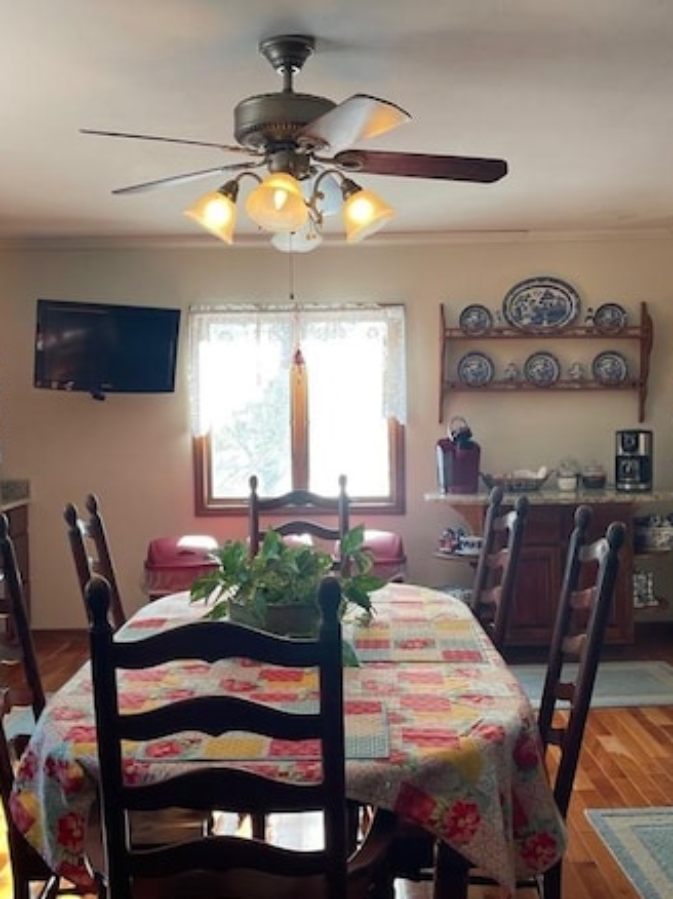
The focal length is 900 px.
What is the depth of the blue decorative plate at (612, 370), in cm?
532.8
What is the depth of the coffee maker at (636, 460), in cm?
522.7
